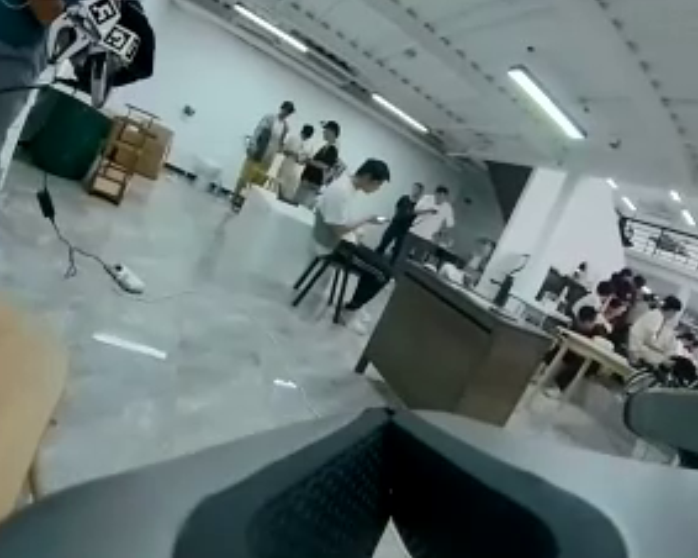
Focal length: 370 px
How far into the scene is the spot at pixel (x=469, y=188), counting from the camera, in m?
About 4.882 m.
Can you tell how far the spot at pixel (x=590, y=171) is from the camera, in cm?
362.8 cm from the camera.
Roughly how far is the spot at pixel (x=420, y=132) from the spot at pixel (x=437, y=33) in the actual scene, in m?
Around 1.644 m, point to point.
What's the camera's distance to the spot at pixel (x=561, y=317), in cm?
It's roughly 351.8 cm from the lens.
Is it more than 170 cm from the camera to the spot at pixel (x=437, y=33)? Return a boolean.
True
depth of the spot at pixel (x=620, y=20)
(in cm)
It's roughly 177.9 cm from the lens.
